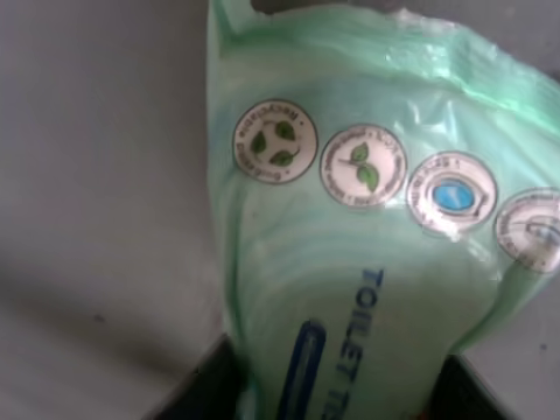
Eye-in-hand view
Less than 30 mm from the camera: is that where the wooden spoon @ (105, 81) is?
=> This photo doesn't show any wooden spoon.
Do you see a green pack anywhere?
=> Yes
